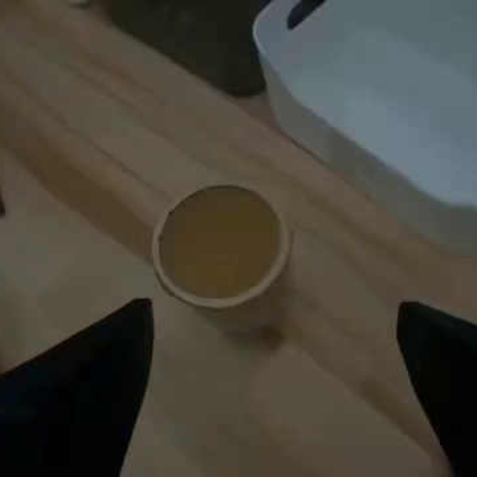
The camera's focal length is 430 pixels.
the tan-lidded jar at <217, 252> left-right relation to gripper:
left
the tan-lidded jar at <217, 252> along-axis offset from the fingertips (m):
0.070
